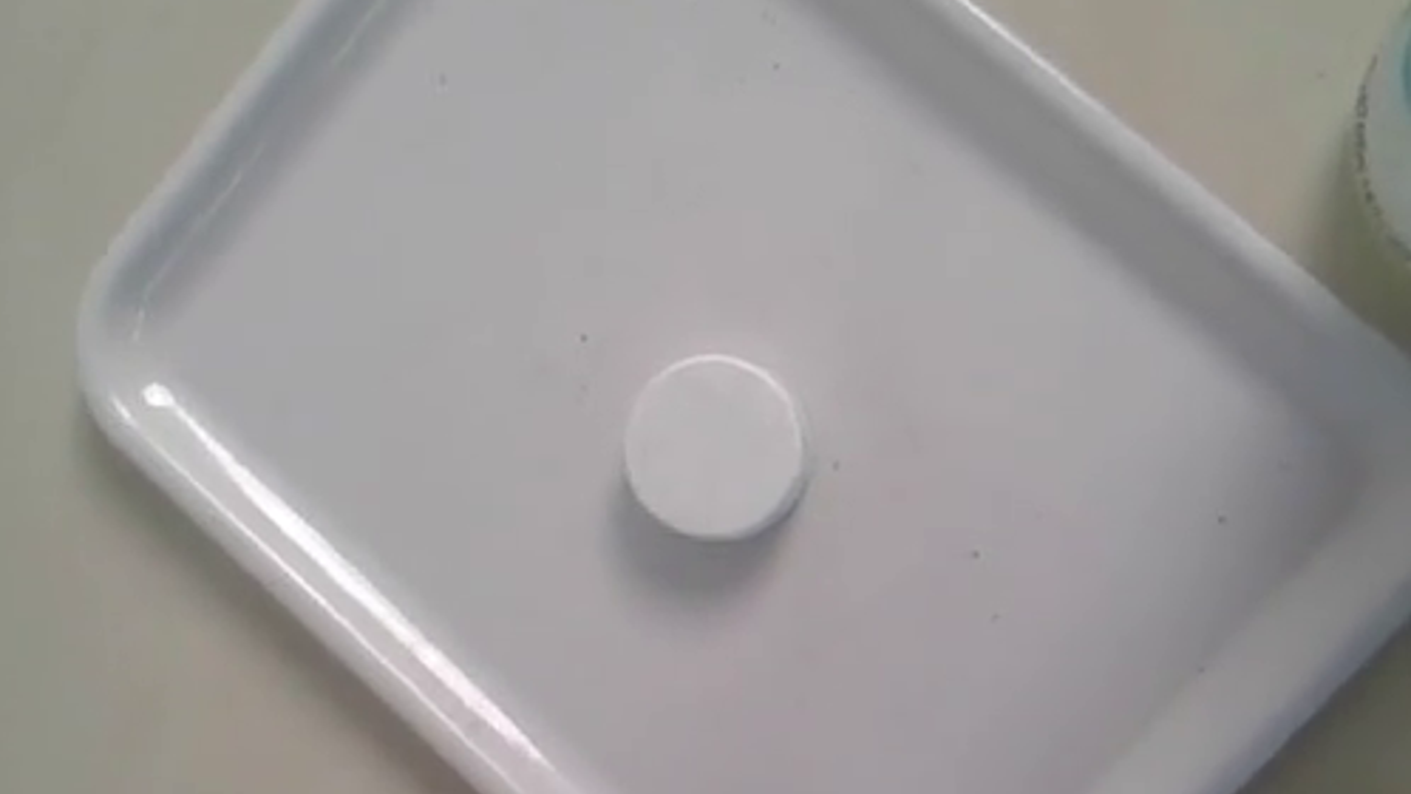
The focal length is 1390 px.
### Does the white bottle cap near <718, 446> fit in 6 centimeters of space side to side?
yes

### How far does the camera sit from the white bottle cap near <718, 446>? [cm]
Roughly 30 centimeters from the viewpoint.

### Can you tell how far the white tray near <1112, 506> is from the camera? [cm]
I'd say 29 centimeters.

### How far do you reckon the white bottle cap near <718, 446> is from the white tray near <1112, 506>? [cm]
Best guess: 8 centimeters.

